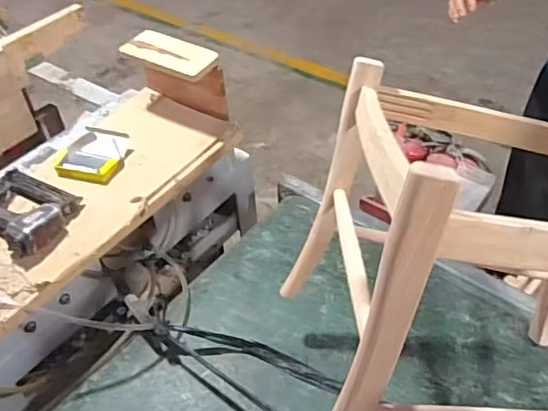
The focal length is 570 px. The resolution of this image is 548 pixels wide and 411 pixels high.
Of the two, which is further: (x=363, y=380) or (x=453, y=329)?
(x=453, y=329)

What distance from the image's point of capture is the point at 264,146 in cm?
279.4

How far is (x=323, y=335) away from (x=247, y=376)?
6.66 inches

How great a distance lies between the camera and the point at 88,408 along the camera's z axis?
1.07m

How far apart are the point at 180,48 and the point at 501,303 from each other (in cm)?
90.3

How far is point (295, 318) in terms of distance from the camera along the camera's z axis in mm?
1161

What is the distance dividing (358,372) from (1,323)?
71.0cm

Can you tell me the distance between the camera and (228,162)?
149.8 cm

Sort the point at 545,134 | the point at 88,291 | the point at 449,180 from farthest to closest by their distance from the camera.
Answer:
1. the point at 88,291
2. the point at 545,134
3. the point at 449,180

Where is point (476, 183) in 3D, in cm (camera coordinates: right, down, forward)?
(64.1, -7.0, 179.2)

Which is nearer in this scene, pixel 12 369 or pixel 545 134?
pixel 545 134

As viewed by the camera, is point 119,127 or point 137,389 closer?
point 137,389

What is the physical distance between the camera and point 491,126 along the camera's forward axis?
0.90 meters

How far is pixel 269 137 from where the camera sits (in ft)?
9.36

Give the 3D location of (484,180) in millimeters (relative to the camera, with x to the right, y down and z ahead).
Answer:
(657, -77, 1772)

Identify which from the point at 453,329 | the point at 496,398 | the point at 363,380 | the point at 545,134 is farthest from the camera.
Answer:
the point at 453,329

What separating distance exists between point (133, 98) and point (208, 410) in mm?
823

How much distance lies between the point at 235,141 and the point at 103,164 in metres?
0.31

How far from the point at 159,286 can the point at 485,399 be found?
731 millimetres

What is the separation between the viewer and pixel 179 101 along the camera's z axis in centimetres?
140.4

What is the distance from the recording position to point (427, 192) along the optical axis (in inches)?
19.38

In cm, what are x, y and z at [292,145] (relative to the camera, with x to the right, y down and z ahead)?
(9.1, -29.1, 275.8)

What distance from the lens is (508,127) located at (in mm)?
893
